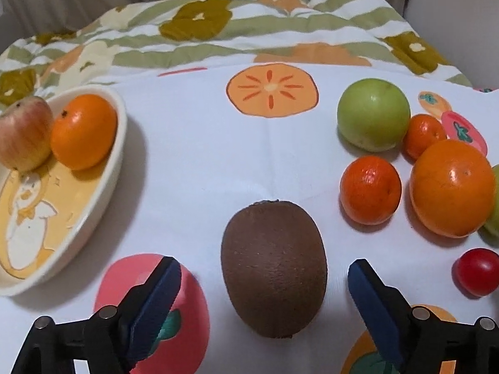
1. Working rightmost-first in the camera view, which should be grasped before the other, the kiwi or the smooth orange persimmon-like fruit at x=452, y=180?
The smooth orange persimmon-like fruit
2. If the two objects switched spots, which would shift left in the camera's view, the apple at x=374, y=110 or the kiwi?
The apple
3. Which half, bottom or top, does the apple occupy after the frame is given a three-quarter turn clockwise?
Top
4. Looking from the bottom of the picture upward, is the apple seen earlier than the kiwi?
No
